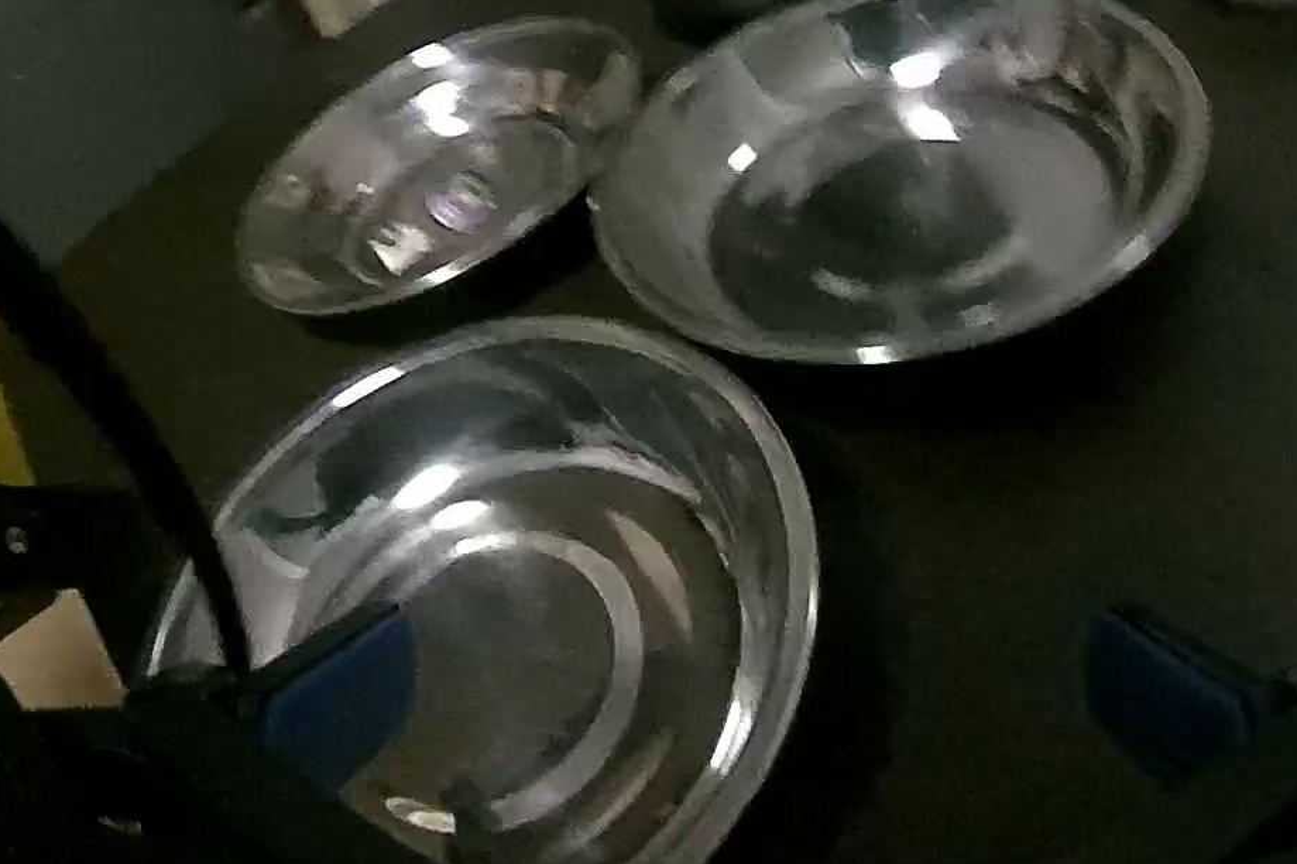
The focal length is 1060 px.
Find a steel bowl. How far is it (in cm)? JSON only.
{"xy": [899, 165], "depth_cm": 29.9}
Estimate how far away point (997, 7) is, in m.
0.32
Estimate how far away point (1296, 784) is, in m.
0.07
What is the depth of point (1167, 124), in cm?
25.8
